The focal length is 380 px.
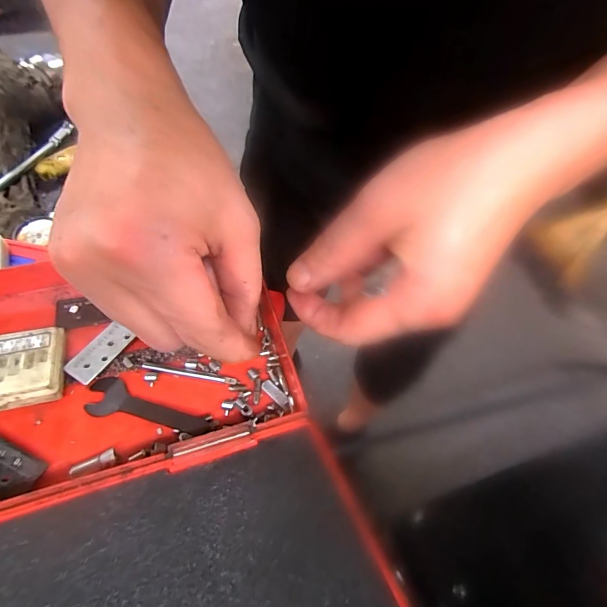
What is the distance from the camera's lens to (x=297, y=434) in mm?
179

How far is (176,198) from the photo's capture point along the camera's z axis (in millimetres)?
151

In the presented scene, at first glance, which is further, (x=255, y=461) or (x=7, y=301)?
(x=7, y=301)

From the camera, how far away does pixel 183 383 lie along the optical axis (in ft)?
0.698

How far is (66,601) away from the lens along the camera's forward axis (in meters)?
0.123

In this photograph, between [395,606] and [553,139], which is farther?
[553,139]

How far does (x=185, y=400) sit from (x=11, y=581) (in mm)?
94

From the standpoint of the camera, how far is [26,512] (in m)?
0.156

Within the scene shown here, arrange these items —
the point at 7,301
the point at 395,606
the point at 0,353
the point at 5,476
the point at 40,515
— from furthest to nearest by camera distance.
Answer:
the point at 7,301, the point at 0,353, the point at 5,476, the point at 40,515, the point at 395,606

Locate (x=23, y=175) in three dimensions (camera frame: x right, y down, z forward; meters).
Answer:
(-0.292, -0.133, 0.398)

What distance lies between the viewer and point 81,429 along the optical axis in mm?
193

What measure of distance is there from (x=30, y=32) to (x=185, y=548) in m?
2.702

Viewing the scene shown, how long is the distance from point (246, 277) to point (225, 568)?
0.396 ft

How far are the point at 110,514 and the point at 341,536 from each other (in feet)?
0.301

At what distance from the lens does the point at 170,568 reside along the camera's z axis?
129 millimetres

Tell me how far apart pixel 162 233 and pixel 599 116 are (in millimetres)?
194

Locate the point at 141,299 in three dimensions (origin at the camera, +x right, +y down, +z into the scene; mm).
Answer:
(-65, -2, 154)

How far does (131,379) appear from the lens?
0.690ft

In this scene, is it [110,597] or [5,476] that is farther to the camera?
[5,476]

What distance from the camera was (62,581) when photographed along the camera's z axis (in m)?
0.129

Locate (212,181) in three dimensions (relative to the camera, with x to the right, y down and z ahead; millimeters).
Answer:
(-39, -52, 162)

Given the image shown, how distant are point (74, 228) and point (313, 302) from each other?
0.386ft

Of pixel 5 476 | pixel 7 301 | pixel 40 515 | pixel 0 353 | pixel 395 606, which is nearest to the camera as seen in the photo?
pixel 395 606
